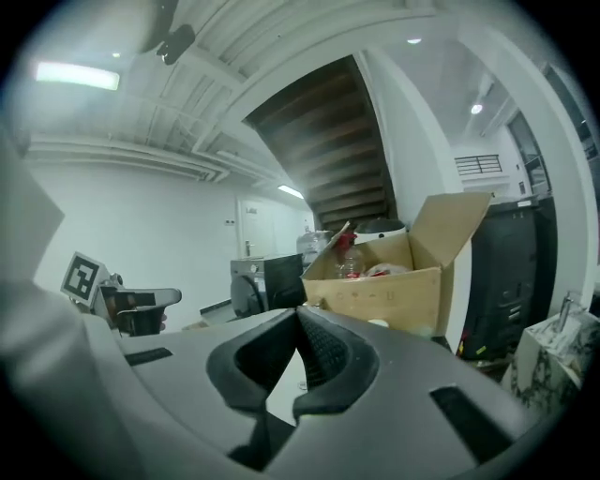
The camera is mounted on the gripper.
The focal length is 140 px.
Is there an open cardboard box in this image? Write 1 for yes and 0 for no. 1
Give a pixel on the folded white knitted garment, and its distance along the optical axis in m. Not visible.
